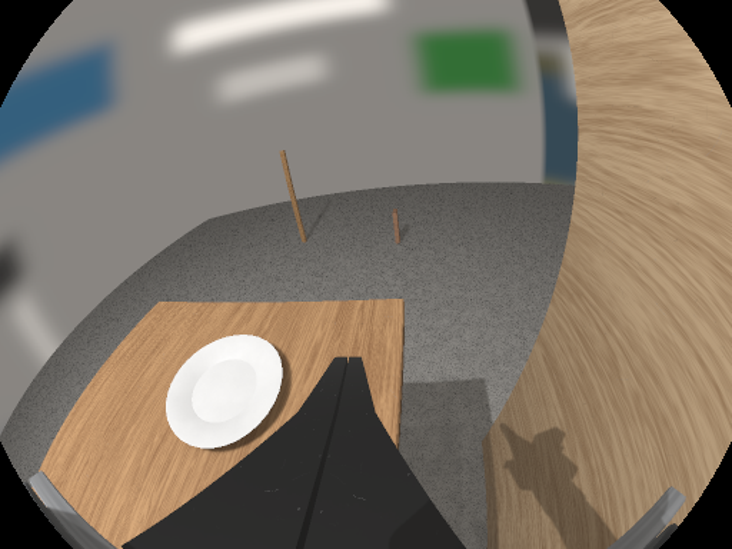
* **the plate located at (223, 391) depth along approach from the gripper tips:** 0.136 metres
* **the plate horizontal side vs hand:** Left
* **gap fingertips pixel (226, 465):** 0.218 metres
* **pixel (578, 259) depth along approach from the gripper tips:** 0.150 metres
* **end effector tip to pixel (611, 275) distance:** 0.328 metres
* **pixel (578, 259) left-right relation to gripper:** Right
